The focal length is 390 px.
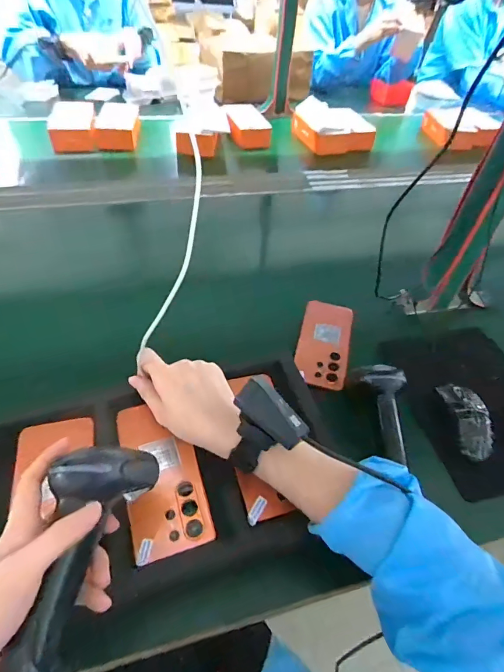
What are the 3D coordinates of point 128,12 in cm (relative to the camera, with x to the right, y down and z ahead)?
(-41.3, -108.4, 130.2)

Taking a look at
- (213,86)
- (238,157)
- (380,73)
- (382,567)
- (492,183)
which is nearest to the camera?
(382,567)

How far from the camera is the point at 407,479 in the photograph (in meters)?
0.385

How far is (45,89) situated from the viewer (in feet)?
4.272

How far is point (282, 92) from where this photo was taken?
1.230 metres

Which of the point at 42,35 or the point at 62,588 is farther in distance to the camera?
the point at 42,35

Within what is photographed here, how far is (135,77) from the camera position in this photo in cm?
129.5

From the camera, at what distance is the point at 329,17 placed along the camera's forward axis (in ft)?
4.806

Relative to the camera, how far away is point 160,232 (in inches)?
54.06

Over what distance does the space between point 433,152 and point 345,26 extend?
64.2 centimetres

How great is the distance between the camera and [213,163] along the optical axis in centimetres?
117.6

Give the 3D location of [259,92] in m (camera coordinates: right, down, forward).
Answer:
(0.026, -0.790, 1.261)

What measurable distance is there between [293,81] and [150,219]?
0.713m

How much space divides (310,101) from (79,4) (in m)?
0.821

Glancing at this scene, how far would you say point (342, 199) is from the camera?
52.36 inches

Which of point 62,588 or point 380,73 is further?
point 380,73

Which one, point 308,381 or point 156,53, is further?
point 156,53

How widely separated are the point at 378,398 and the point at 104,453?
324mm

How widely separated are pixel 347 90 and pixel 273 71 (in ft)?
1.268

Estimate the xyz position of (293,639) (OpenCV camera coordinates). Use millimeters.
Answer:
(84, 615, 787)

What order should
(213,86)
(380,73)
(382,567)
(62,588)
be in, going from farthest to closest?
(380,73) → (213,86) → (382,567) → (62,588)

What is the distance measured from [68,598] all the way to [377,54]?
190.5cm

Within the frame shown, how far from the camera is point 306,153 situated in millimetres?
1163
